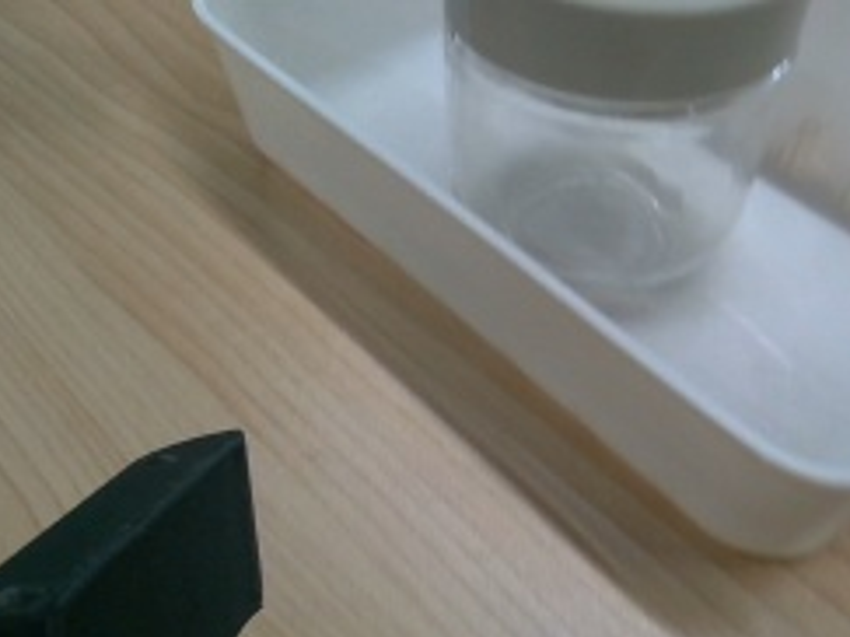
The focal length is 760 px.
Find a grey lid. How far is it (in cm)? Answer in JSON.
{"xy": [638, 50], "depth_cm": 14.1}
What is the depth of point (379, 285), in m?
0.22
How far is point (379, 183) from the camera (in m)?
0.18
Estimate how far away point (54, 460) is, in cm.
18.2
